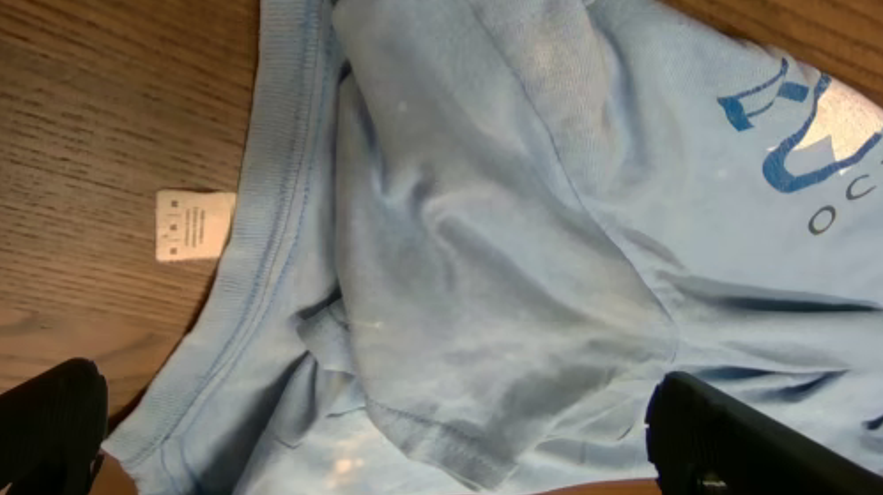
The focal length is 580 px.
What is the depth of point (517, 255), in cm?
20.4
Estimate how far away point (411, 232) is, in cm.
18.3
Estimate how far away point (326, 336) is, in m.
0.21
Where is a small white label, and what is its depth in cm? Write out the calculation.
Pixel: (183, 228)
Opposite edges: (156, 226), (229, 226)
Span in pixels = 229 − 156 = 73 px
Actual span ≈ 2.3 cm
Depth = focal length × actual span / span in pixels = 580 × 2.3 / 73 = 18.3 cm
